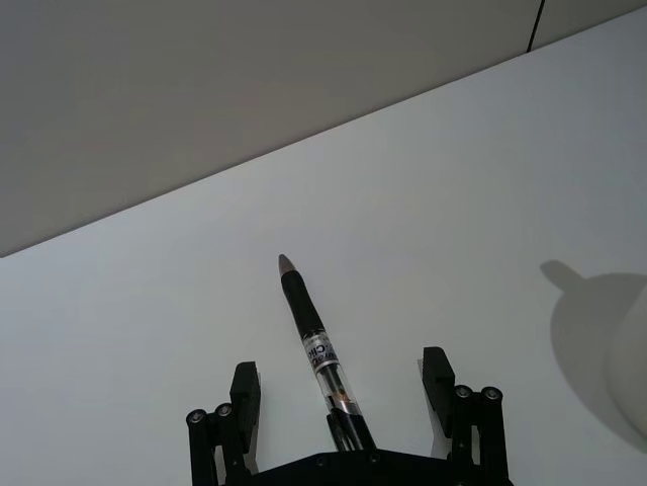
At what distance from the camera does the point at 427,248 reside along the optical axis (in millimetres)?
243

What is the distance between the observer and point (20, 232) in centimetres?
25.0

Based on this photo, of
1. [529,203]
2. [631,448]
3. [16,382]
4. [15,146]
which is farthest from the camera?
[529,203]

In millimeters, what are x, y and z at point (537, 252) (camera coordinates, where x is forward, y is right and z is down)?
(240, 129, 10)

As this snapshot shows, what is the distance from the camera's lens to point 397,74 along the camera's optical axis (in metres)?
0.323

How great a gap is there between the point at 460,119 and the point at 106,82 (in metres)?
0.253

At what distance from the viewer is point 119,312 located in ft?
0.706

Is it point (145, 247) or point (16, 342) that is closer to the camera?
point (16, 342)

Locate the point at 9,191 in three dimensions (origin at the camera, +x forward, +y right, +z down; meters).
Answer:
(0.232, -0.186, -0.026)

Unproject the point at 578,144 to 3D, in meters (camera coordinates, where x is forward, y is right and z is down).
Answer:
(0.303, 0.194, -0.071)

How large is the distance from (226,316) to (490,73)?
316 mm

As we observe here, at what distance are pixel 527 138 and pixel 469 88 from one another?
0.073 meters

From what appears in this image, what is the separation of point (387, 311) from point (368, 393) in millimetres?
45

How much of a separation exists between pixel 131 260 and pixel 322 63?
0.606ft

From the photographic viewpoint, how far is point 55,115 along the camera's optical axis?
0.721ft

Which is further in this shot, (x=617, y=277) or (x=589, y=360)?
(x=617, y=277)

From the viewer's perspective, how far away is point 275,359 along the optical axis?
0.656ft

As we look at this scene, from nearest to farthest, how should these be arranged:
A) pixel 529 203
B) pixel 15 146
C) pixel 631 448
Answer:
1. pixel 631 448
2. pixel 15 146
3. pixel 529 203

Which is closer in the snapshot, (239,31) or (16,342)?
(16,342)

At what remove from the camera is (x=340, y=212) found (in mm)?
263

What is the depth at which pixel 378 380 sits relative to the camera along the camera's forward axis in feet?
0.634

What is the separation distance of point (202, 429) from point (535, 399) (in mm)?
149

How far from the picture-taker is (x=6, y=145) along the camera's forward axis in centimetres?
21.7
